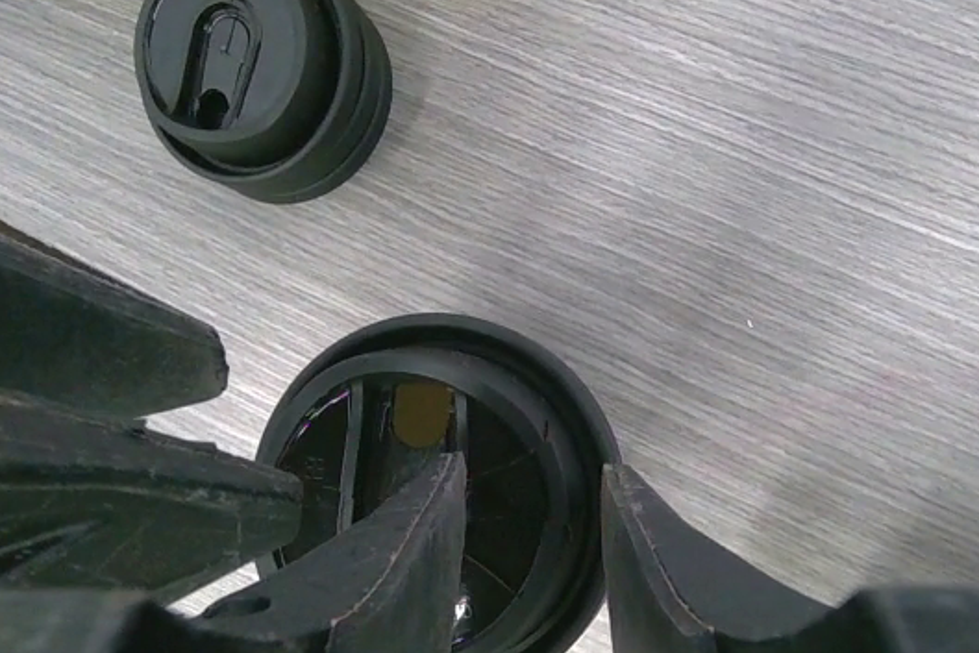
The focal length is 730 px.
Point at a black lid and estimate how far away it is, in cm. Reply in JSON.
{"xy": [263, 63], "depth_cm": 24.9}
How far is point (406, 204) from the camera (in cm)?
28.5
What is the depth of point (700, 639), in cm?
6.1
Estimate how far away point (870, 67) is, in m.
0.256
